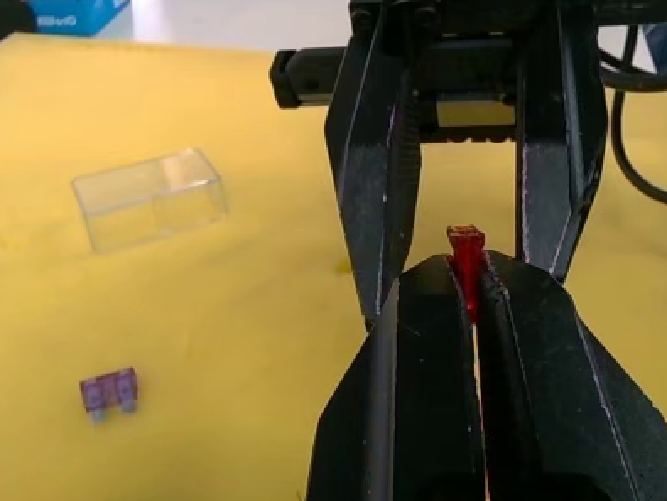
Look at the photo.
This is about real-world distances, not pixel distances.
point 583,366 / point 412,319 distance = 0.7 in
point 387,304 vs point 586,93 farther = Point 586,93
straight-line distance point 88,204 to point 387,304 = 11.1 in
lens-to-point 583,366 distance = 2.6 in
closer one (point 12,301, point 412,319) = Point 412,319
point 441,64 observed depth = 6.0 in
